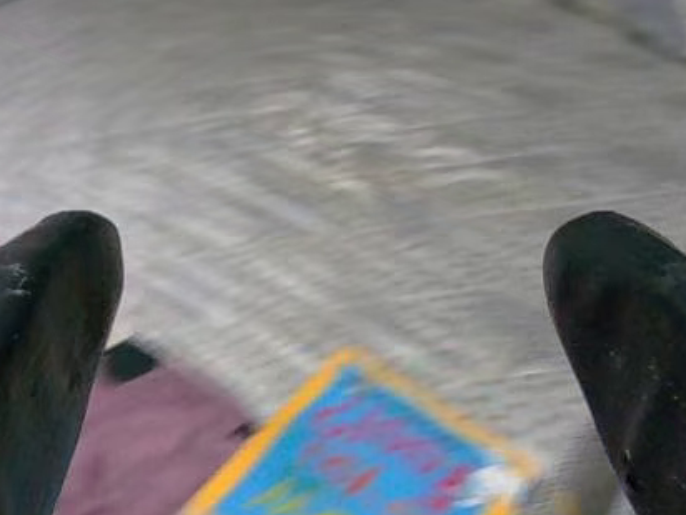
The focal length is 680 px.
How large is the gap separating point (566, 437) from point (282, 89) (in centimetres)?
59.4

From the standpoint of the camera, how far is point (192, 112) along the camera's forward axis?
863 millimetres

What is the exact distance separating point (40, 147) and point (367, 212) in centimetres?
43.5

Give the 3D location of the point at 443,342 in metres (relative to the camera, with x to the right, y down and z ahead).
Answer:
(0.078, 0.066, 0.544)

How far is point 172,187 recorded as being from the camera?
0.730 metres

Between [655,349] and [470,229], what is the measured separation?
581 mm

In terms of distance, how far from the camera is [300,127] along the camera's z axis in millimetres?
816

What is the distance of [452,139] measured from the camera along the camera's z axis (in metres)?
0.776

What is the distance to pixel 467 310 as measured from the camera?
568 millimetres

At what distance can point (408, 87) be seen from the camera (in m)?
0.881

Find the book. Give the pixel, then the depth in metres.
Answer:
(363, 500), 0.421 metres

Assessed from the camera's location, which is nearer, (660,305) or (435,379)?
(660,305)

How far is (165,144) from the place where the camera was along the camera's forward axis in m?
0.805

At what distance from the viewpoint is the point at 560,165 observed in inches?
28.59

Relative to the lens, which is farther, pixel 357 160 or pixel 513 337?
pixel 357 160

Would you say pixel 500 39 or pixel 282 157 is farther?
pixel 500 39

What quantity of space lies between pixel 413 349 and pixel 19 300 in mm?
486

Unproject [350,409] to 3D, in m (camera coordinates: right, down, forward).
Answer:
(0.004, 0.103, 0.472)
